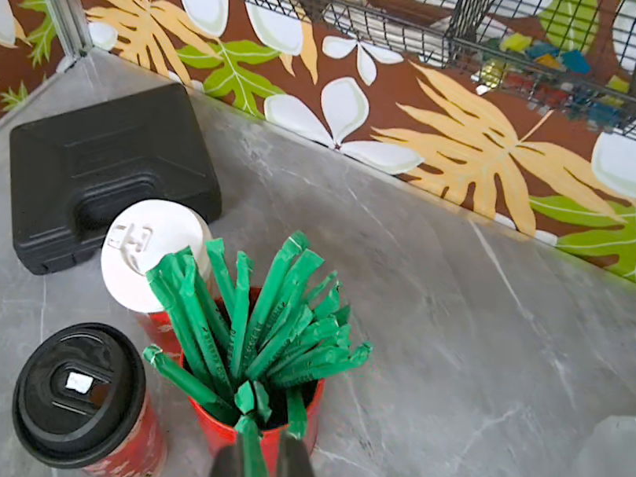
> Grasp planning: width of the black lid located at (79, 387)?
about 82 millimeters
